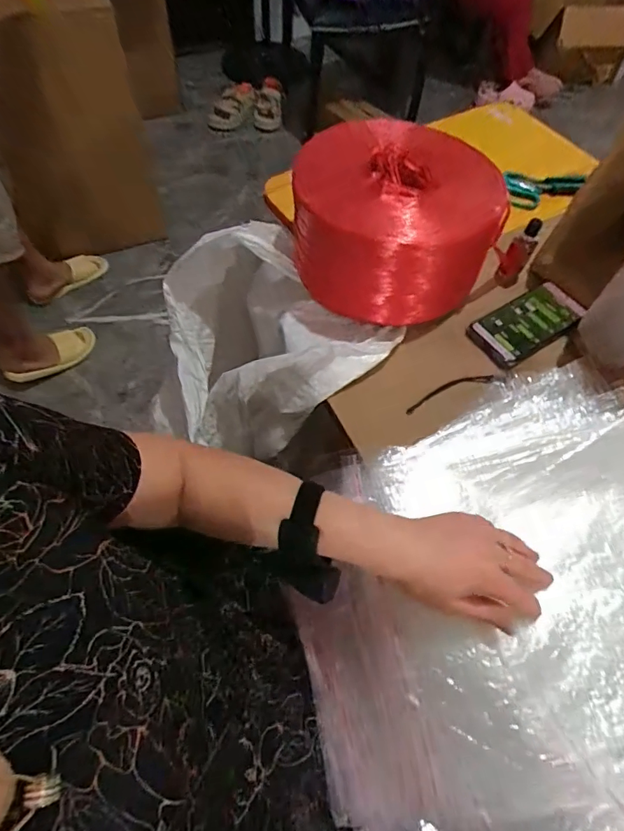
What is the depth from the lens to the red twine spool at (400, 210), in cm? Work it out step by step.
Opposite edges: (293, 220), (506, 220)
Actual size across the line of sight: about 28.1 cm
Apparent size = 506 - 293 = 213 px
Focal length: about 470 px
Depth = focal length * actual size / apparent size = 470 * 28.1 / 213 = 62.0 cm
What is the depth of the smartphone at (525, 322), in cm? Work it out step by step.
Opposite edges: (481, 351), (569, 296)
Actual size across the line of sight: about 13.8 cm
Apparent size = sqrt((569 - 481)^2 + (351 - 296)^2) = 104 px
Depth = focal length * actual size / apparent size = 470 * 13.8 / 104 = 62.4 cm
